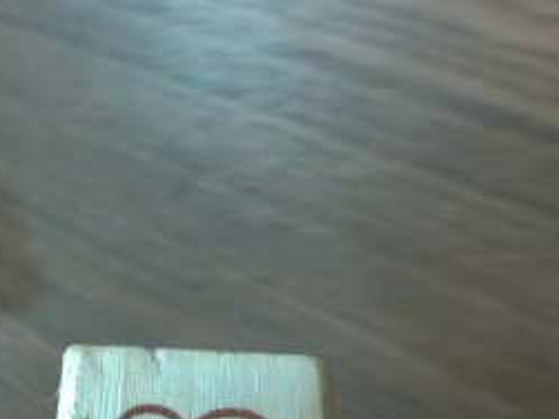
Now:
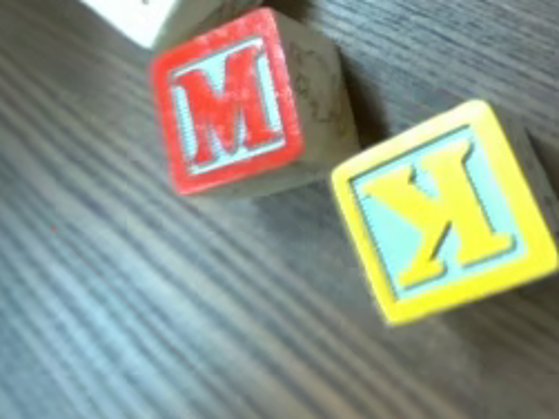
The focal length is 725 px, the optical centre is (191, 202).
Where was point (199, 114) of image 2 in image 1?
out of view
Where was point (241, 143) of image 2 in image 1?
out of view
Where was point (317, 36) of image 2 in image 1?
out of view
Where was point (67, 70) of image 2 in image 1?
out of view
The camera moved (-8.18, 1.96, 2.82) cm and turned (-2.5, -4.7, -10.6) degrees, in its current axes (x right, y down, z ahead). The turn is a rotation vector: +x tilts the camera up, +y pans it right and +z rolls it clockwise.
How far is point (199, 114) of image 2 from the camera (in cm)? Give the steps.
In image 1: out of view, so can't triangulate
Estimated depth ≈ 14.3 cm
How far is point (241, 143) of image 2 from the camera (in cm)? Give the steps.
In image 1: out of view, so can't triangulate
Estimated depth ≈ 13.8 cm
